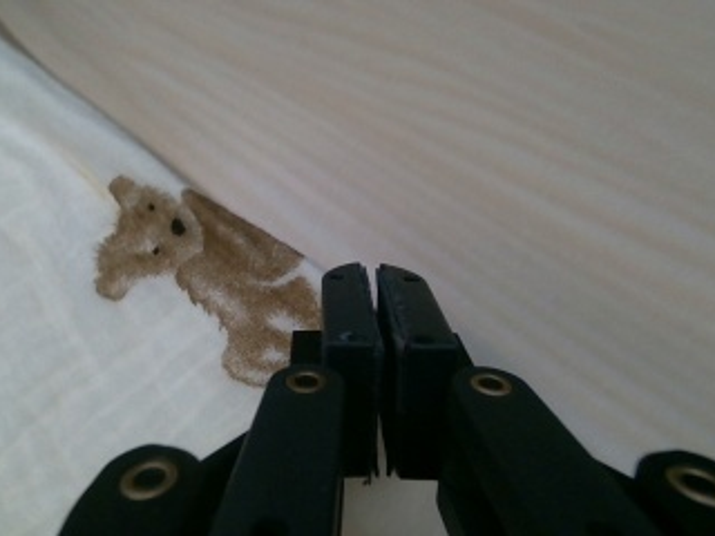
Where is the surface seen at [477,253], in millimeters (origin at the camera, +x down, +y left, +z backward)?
(-4, -35, -148)

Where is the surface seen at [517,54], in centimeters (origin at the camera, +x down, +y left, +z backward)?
(-8.3, -6.2, -19.4)

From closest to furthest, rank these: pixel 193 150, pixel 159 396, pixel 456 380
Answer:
pixel 456 380, pixel 159 396, pixel 193 150

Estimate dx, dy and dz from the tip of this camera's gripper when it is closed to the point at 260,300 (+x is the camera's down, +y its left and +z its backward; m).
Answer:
(0.002, 0.025, -0.008)

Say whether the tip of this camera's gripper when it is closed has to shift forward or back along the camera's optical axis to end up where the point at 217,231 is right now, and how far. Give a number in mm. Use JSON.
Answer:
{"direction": "forward", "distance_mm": 30}

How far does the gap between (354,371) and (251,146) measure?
11.6cm

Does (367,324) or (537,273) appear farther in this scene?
(537,273)

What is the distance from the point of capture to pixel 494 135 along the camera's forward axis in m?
0.172

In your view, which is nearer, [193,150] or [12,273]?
[12,273]

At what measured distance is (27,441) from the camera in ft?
0.382

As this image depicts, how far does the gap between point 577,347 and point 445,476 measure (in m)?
0.076

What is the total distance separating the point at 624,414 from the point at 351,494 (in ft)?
0.231

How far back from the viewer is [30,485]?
111mm

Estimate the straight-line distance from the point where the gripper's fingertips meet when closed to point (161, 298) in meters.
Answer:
0.057

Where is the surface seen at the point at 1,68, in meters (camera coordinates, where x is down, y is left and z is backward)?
(-0.080, 0.143, -0.183)

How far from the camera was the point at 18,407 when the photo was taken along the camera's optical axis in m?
0.120

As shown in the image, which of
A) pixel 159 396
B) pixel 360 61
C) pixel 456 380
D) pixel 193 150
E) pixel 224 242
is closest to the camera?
pixel 456 380

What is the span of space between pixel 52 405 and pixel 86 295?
0.032 meters

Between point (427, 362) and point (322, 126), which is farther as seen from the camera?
point (322, 126)

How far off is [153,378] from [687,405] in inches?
5.34

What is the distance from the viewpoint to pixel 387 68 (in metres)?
0.189

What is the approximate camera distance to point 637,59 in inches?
7.62

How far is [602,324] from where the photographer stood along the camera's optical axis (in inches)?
5.39

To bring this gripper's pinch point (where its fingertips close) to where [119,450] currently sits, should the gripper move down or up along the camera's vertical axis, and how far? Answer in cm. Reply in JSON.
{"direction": "down", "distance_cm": 3.5}

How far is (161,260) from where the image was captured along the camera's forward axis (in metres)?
0.136

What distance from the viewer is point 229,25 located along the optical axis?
0.660ft

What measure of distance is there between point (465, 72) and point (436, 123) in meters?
0.031
